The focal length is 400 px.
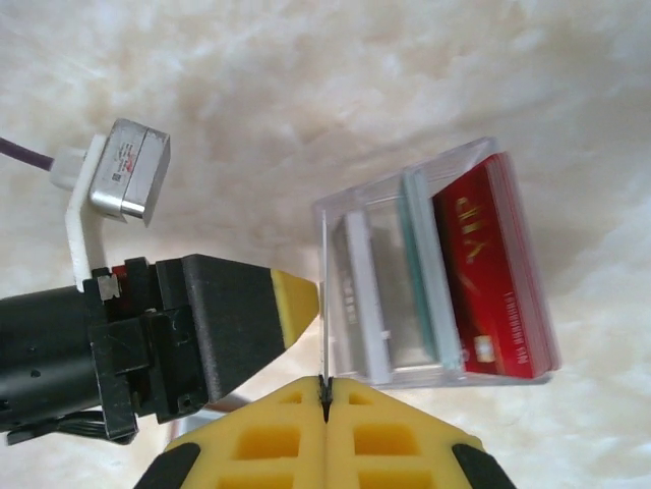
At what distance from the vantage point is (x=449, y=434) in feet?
0.214

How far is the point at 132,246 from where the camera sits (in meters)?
0.360

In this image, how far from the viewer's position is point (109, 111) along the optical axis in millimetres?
397

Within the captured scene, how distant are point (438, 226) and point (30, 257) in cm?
44.7

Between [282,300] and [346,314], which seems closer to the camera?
[282,300]

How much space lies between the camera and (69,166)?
0.181 meters

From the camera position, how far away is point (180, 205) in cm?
33.8

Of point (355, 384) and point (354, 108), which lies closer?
point (355, 384)

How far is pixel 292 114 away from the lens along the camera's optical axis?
0.970 feet

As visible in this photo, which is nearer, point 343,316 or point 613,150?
point 613,150

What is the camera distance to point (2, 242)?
0.464 metres

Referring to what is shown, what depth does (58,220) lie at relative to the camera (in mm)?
417

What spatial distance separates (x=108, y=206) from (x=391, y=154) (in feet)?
0.545

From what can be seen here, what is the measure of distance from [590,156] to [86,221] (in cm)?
24.6

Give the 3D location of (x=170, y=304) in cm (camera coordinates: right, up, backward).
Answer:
(-6.3, -2.2, -16.2)

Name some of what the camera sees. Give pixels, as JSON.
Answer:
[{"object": "tray wall", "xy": [407, 172]}]

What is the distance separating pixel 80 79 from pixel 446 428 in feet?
1.659

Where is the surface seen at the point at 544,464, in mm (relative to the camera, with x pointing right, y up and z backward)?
(111, -109, -201)
